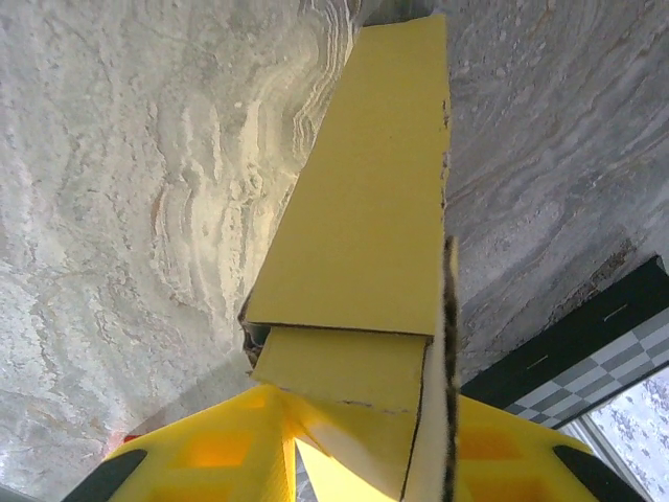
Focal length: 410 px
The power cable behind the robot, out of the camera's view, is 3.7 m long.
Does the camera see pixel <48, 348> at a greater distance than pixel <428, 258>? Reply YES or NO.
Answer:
YES
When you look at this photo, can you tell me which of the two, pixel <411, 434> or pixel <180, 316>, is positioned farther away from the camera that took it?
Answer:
Pixel <180, 316>
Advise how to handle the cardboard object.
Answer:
Grip it gently to avoid crushing it.
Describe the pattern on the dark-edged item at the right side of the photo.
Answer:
It has a grey and white checkered pattern.
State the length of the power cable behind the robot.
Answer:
3.7 m
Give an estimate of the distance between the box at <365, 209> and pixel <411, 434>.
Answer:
0.046 m
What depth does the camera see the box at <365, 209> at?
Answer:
0.091 m
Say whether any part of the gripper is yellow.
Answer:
Yes, it has yellow parts.
